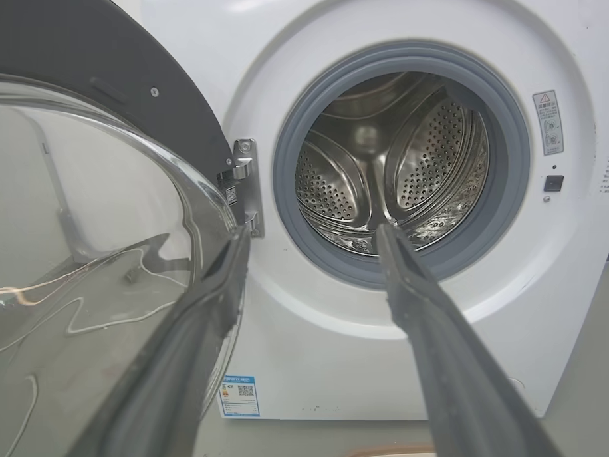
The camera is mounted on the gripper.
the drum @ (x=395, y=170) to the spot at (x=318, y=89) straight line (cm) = 47.2
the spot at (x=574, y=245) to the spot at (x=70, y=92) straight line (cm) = 59.1
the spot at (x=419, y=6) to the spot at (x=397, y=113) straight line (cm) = 42.5
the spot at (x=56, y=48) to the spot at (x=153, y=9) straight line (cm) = 18.9
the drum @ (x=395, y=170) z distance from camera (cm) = 81.3
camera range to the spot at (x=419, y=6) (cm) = 34.4
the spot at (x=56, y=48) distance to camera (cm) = 21.5
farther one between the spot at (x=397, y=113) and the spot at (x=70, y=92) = spot at (x=397, y=113)
